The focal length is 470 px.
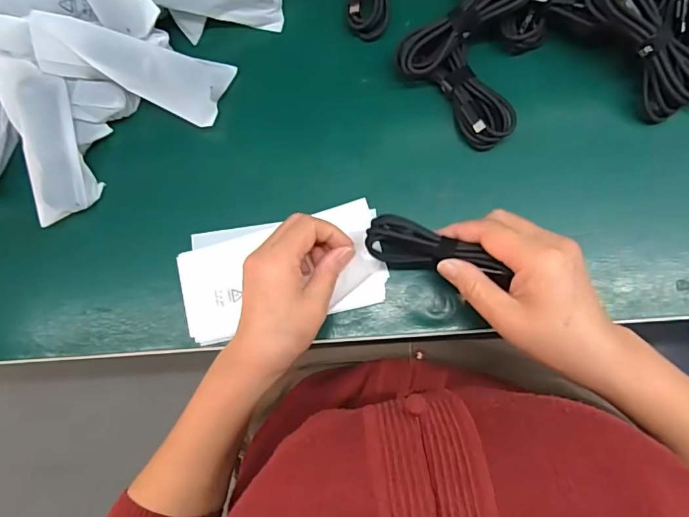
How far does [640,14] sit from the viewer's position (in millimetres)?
351

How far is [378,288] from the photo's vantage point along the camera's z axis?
385mm

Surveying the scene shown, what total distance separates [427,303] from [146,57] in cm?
30.7

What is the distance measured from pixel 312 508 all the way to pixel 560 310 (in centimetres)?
18.6

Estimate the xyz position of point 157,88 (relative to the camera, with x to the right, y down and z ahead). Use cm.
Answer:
(-16.0, -14.3, 40.0)

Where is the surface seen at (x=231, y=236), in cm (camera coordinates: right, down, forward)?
(-10.2, -1.9, 41.9)

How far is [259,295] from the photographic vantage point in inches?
12.85

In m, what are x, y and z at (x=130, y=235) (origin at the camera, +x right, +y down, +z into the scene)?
(-0.190, -0.019, 0.410)

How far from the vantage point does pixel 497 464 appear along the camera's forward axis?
8.88 inches

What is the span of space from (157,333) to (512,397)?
0.945 ft

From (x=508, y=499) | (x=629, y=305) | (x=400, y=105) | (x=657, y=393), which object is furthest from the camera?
(x=400, y=105)

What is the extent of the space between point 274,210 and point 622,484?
0.32 metres

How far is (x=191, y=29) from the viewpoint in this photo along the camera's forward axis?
43.1 cm

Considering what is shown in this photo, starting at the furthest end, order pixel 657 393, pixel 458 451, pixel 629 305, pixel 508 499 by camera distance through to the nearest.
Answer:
1. pixel 629 305
2. pixel 657 393
3. pixel 458 451
4. pixel 508 499

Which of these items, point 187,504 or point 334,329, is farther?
point 334,329

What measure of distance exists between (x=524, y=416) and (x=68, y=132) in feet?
1.36

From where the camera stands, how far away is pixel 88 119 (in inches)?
16.27

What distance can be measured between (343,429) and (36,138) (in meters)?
0.35

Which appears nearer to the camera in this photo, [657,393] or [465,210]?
[657,393]

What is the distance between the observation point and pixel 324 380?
1.389ft

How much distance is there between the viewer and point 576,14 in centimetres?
37.0

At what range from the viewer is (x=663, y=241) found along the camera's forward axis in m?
0.38

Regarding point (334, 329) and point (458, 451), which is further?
point (334, 329)
